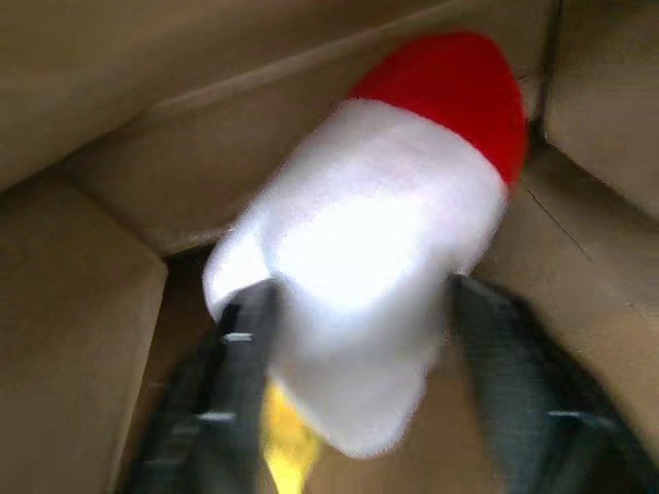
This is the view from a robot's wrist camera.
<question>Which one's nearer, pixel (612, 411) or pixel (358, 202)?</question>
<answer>Pixel (612, 411), it seems.</answer>
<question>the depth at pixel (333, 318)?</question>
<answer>It's 4.0 in away.</answer>
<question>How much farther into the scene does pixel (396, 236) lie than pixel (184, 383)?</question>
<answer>by 1.2 in</answer>
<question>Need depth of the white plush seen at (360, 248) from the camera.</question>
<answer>About 3.9 in.</answer>
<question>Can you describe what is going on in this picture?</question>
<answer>A soft-looking white object with a red end is between two dark, blurry gripper fingers. Brown surfaces that look like the inside of a cardboard box surround it. Part of another brightly coloured item shows near the bottom.</answer>
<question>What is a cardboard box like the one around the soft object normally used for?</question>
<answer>Storing or shipping things</answer>
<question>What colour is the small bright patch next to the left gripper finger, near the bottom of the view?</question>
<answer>Yellow</answer>
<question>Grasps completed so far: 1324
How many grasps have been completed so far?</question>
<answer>1324 grasps</answer>
